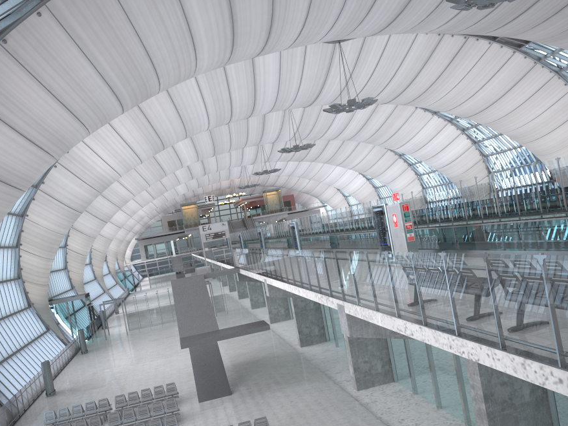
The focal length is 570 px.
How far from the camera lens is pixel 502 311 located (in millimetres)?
5922

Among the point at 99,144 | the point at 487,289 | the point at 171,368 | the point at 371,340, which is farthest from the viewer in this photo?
the point at 99,144

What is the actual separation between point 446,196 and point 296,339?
57.8 ft

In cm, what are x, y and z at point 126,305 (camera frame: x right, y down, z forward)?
(-1332, 786, 4893)

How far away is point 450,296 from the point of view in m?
7.03

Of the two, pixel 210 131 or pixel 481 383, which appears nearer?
pixel 481 383

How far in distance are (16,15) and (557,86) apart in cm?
4250

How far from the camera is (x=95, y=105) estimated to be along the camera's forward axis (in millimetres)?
26514

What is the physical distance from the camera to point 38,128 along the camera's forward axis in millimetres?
25102

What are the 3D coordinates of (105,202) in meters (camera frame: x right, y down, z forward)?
(-18.64, -1.13, 60.40)

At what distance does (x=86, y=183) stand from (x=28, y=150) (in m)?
17.7

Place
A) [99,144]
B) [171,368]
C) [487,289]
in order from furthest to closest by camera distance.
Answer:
[99,144] > [171,368] > [487,289]

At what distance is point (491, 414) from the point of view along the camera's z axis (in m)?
12.3

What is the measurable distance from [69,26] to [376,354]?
17338mm

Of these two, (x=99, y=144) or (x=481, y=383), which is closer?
(x=481, y=383)

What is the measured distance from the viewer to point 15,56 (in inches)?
866

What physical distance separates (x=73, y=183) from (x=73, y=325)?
1318 cm

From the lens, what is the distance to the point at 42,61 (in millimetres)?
22808

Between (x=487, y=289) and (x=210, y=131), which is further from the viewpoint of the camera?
(x=210, y=131)

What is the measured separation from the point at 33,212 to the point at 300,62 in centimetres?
2197

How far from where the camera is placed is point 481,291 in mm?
6280

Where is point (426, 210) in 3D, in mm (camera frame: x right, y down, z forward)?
(5353, -95, 21419)

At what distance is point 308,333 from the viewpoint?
32.0 meters
